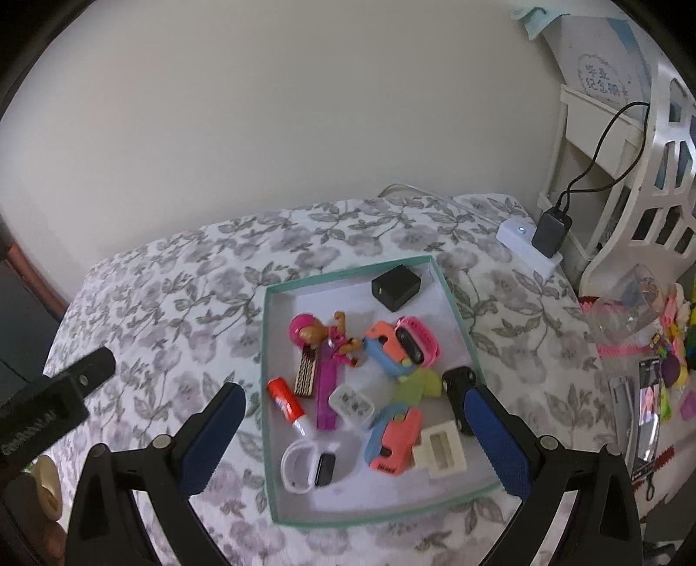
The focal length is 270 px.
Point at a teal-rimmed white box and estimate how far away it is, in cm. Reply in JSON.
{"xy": [361, 496], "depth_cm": 21.9}
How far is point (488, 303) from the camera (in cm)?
33.2
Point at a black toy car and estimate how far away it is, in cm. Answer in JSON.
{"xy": [457, 380], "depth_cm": 25.2}
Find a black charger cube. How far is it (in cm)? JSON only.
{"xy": [399, 284], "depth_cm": 33.2}
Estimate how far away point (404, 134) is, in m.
0.419
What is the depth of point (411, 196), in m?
0.523
